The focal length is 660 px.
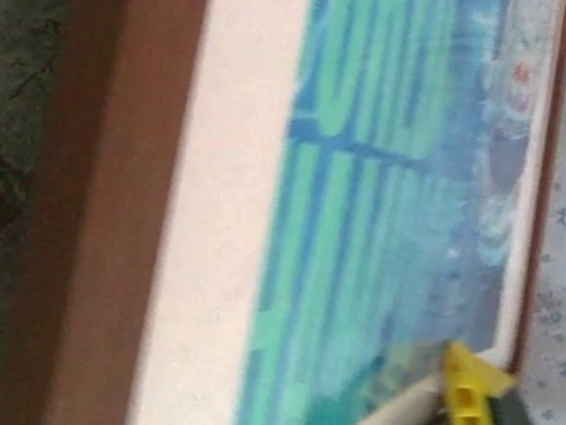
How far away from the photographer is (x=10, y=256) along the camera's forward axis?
0.542ft

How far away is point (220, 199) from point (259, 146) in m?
0.02

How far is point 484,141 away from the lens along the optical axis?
0.35m

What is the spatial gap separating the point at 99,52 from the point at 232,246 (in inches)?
2.53

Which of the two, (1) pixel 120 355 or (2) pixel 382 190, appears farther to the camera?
(2) pixel 382 190

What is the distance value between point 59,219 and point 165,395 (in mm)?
53

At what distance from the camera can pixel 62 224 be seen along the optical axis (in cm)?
11.7

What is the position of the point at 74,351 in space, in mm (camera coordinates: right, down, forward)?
(-37, 24, 118)

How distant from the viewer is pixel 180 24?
0.13m

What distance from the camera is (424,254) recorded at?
301 millimetres

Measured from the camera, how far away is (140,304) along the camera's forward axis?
130 millimetres

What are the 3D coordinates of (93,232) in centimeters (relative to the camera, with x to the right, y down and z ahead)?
(-3.3, 0.3, 11.7)

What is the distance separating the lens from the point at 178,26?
0.12 metres

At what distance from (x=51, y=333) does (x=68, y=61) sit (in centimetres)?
4.9

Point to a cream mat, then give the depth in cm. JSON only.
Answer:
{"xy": [239, 157], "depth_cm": 16.2}

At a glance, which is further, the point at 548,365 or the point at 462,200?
the point at 548,365

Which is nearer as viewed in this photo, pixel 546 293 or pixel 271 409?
pixel 271 409

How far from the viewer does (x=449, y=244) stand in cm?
33.2
